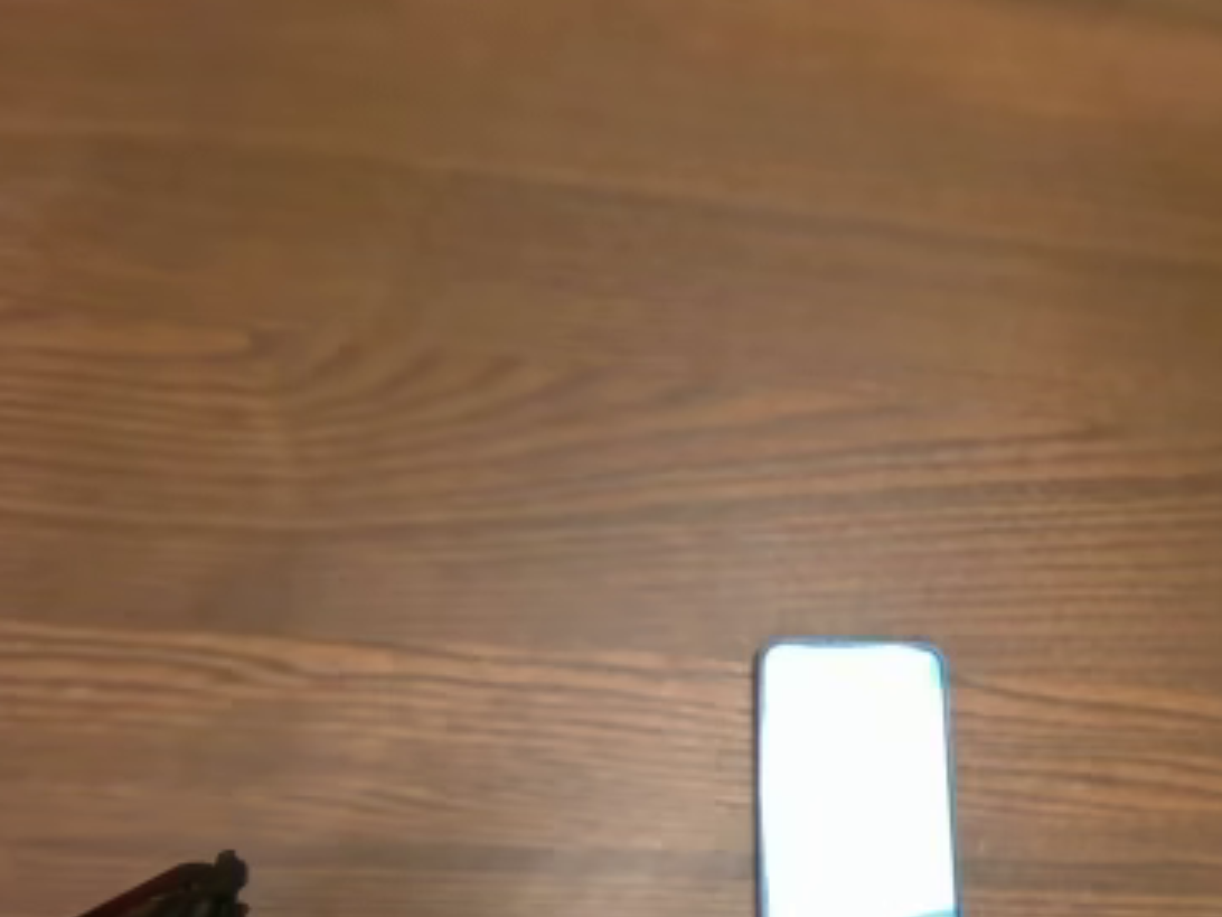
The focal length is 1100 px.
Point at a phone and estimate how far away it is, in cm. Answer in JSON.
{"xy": [854, 754], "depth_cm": 41.8}
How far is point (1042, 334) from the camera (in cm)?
50.7
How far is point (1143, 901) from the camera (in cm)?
43.1
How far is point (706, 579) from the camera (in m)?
0.43
